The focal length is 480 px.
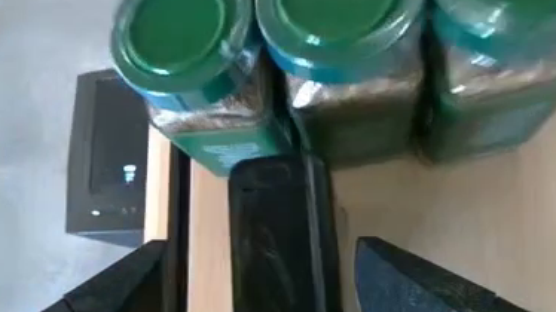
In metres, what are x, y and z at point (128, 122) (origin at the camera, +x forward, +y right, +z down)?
(0.703, -0.224, -0.050)

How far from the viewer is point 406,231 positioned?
0.211m

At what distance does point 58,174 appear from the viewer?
50.72 inches

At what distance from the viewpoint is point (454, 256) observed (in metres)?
0.205

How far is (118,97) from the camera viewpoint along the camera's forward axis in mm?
719

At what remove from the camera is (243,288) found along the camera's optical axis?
138mm

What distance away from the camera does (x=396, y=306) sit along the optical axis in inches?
3.47

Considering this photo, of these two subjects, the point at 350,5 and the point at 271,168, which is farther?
the point at 271,168

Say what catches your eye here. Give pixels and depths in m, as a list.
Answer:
- black tin (286, 251): 0.137 m

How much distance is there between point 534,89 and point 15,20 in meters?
1.679

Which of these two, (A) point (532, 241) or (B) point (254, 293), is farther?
(A) point (532, 241)

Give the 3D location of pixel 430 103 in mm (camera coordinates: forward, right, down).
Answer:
(160, 48, -17)

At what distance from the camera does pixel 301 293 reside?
0.437 feet

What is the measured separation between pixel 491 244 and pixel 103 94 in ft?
2.120

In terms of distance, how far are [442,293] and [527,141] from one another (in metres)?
0.157

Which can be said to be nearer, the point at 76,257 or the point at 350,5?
the point at 350,5

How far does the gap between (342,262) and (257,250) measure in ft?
0.270

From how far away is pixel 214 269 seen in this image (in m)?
0.221
